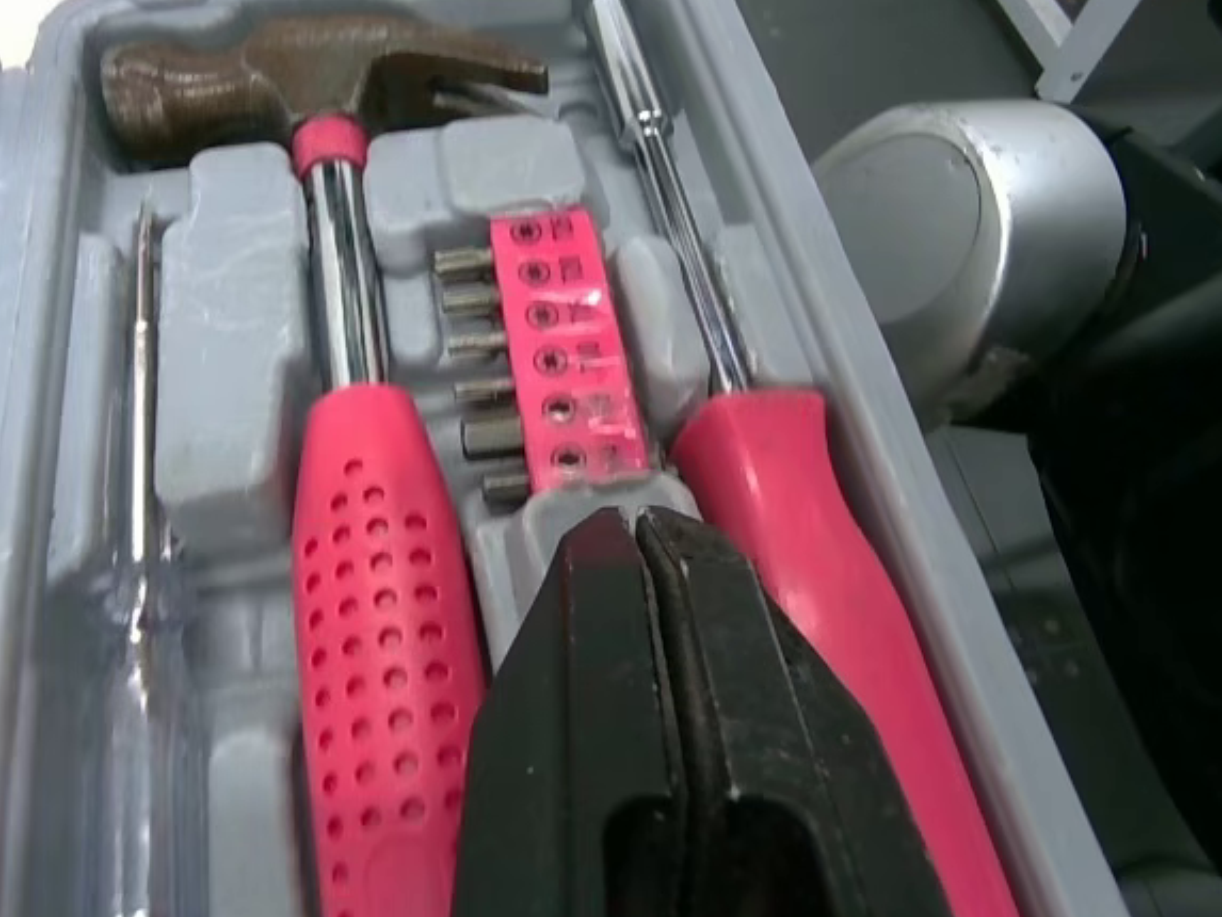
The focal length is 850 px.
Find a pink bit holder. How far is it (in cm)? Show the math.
Position in the image: (553, 344)
Endpoints: (509, 356), (620, 337)
Apparent size = √((620 - 509)² + (356 - 337)²) = 113 px
Actual size ≈ 1.6 cm
Depth = focal length × actual size / apparent size = 850 × 1.6 / 113 = 12.0 cm
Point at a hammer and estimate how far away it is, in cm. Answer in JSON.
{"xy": [359, 559], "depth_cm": 10.1}
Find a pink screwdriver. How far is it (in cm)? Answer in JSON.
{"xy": [815, 559], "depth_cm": 9.8}
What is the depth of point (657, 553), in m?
0.083
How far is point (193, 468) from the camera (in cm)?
10.7
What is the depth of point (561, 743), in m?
0.061
